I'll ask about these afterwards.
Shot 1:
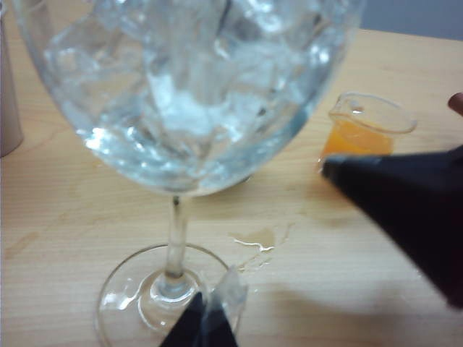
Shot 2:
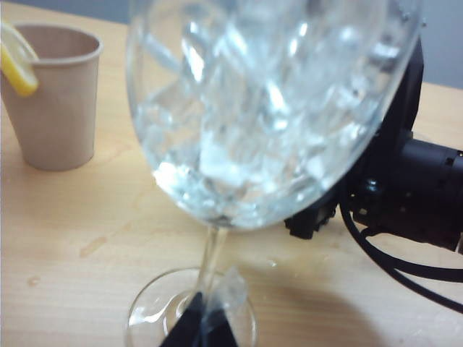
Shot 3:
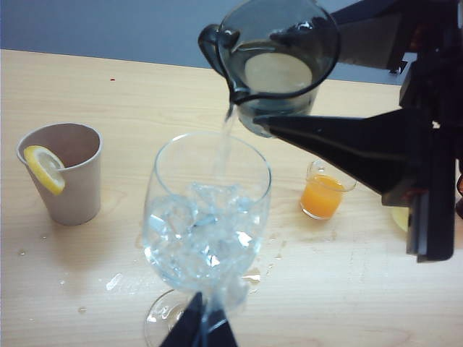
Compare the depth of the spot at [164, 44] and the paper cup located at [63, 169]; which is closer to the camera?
The paper cup located at [63, 169]
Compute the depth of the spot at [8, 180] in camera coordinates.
Approximately 0.396m
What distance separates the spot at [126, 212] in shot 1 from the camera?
Approximately 0.217m
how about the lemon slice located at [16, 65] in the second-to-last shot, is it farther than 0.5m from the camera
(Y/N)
N
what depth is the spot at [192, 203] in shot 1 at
Approximately 0.232m
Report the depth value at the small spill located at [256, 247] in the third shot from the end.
Approximately 0.213m
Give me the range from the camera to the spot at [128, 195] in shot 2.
Approximately 0.260m
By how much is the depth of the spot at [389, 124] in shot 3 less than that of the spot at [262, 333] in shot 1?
0.032m
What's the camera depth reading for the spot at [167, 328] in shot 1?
Approximately 0.164m
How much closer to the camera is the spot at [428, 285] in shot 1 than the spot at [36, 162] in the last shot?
0.062m
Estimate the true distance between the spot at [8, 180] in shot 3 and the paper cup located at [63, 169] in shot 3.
Approximately 0.152m
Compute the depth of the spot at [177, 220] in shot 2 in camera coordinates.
Approximately 0.250m
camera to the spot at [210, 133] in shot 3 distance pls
Approximately 0.528m
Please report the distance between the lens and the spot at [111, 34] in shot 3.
Approximately 0.729m
